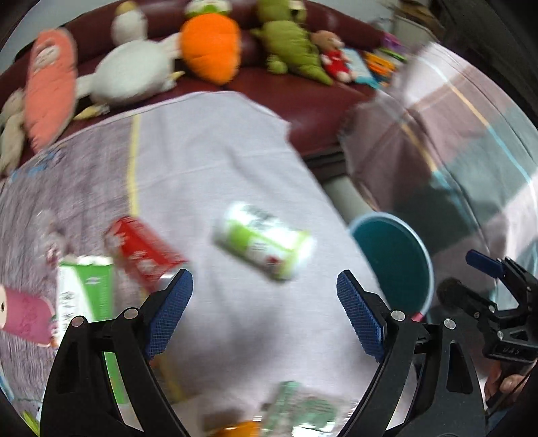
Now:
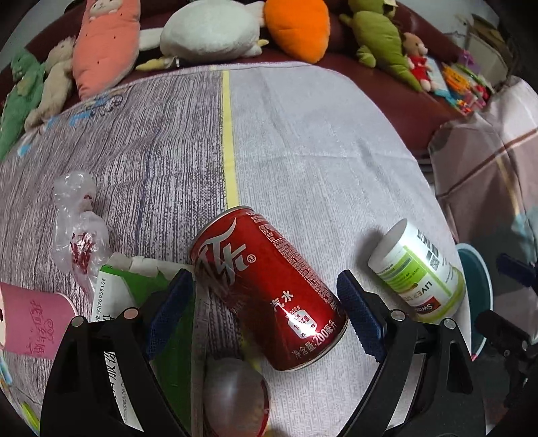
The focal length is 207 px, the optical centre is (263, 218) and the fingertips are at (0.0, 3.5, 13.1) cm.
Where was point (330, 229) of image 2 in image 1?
[195, 221]
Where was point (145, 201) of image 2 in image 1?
[86, 224]
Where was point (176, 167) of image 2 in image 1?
[101, 199]
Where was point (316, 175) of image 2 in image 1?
[189, 185]
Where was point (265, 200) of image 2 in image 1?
[152, 211]
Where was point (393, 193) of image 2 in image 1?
[256, 183]
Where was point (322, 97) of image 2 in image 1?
[208, 120]
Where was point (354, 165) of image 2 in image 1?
[222, 170]
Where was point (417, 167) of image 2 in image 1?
[293, 156]
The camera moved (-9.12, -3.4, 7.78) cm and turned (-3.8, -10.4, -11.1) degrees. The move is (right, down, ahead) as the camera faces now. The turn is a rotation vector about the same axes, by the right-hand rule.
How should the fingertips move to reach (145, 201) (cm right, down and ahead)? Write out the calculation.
Same point in image 1: (86, 224)
Lens distortion: too large to triangulate
Depth by eye ≈ 16.8 cm
Right of the camera ≈ -11.0 cm
Down from the camera ≈ -1.6 cm
Offset = (right, down, depth) − fingertips = (-11.0, -1.6, 16.8) − (0.0, 3.5, 13.1) = (-11.0, -5.1, 3.7) cm
Between the fingers? no
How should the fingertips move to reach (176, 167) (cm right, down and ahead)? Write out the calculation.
Same point in image 1: (101, 199)
Lens distortion: too large to triangulate
Depth by eye ≈ 18.7 cm
Right of the camera ≈ -8.7 cm
Down from the camera ≈ -5.0 cm
Offset = (right, down, depth) − fingertips = (-8.7, -5.0, 18.7) − (0.0, 3.5, 13.1) = (-8.7, -8.5, 5.6) cm
Between the fingers? no
